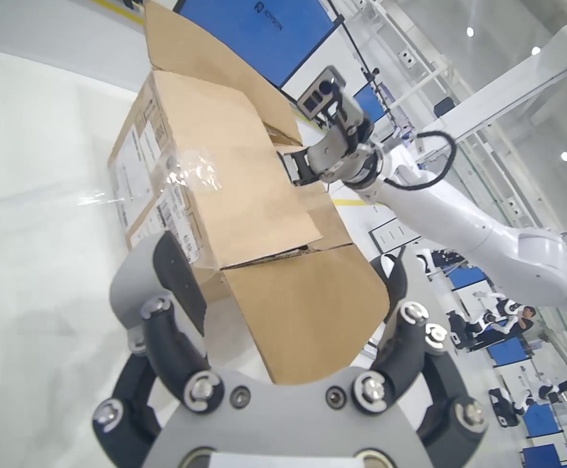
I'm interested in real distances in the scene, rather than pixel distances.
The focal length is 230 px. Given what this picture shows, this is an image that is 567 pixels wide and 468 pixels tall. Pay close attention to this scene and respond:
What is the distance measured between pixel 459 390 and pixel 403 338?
2.3 cm

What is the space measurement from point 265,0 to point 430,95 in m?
5.022

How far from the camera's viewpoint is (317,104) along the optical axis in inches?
12.23

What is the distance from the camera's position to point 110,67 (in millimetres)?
1230

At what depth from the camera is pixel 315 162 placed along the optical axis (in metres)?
0.289

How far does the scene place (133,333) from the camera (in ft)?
0.263

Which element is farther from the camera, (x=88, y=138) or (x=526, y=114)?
(x=526, y=114)

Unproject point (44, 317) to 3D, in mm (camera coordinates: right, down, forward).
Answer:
(-229, 80, 209)

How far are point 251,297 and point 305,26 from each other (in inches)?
120.14

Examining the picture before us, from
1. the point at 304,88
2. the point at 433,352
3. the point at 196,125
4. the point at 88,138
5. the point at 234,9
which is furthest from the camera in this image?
the point at 304,88

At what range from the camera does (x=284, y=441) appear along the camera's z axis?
0.163 ft

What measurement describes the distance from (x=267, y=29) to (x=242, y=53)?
0.329 meters

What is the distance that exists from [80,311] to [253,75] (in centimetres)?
43.7

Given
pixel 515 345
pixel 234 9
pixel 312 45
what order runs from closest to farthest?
pixel 234 9
pixel 312 45
pixel 515 345

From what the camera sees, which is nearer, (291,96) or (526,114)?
(291,96)

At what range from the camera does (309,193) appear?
40.8cm

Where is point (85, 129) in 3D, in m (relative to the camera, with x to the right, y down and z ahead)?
(-0.290, -0.153, 0.326)

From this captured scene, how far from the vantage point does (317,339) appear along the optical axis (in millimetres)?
199

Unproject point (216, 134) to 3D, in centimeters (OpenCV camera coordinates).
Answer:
(-7.6, -11.3, 26.0)

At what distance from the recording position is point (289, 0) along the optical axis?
1997 mm

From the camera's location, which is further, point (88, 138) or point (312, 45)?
point (312, 45)

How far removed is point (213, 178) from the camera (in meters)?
0.226

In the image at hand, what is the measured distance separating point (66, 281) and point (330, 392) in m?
0.298
